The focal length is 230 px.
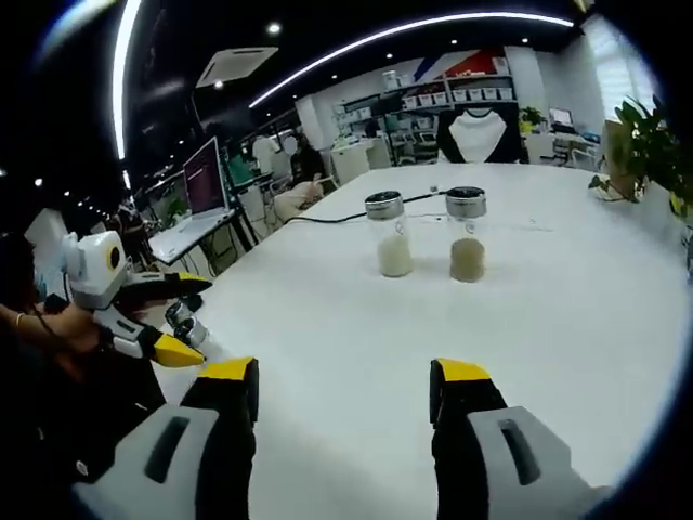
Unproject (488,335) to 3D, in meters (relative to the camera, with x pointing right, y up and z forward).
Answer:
(0.165, -0.087, 0.211)

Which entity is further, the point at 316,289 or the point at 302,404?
the point at 316,289

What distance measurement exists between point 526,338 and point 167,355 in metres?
0.366

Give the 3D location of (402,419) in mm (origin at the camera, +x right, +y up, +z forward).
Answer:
(54, -149, 168)

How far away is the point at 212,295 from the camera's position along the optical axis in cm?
47.9

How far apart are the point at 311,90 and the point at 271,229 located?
493.3 cm

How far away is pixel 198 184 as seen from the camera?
679 mm

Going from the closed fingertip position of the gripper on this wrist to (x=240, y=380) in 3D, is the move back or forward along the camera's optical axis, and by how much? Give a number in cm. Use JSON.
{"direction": "back", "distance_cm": 4.9}

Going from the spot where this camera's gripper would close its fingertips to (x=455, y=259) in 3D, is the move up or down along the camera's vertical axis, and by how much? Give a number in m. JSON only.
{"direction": "up", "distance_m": 0.055}

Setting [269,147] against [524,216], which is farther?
[269,147]

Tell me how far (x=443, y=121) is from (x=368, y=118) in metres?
4.617

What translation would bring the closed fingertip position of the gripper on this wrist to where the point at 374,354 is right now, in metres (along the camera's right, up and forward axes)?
(0.023, -0.055, 0.117)

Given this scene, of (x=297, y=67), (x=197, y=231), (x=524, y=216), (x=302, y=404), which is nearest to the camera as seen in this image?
(x=302, y=404)

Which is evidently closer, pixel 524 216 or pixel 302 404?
pixel 302 404

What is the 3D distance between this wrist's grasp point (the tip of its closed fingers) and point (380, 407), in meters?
0.109

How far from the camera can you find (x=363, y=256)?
1.436 feet

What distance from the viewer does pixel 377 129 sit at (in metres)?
4.862

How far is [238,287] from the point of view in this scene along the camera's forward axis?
1.554ft

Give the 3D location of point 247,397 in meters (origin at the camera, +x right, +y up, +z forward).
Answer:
(-0.040, -0.057, 0.075)

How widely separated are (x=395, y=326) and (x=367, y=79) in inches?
230.64

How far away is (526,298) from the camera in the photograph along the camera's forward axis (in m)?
0.226

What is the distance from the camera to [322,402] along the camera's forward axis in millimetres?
207

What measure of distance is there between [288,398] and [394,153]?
4.231 metres

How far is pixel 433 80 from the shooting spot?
3.390 m

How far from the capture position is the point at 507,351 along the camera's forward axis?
183 mm

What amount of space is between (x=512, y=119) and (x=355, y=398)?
1.161 meters

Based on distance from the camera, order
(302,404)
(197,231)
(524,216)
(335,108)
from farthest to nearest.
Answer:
(335,108) → (197,231) → (524,216) → (302,404)
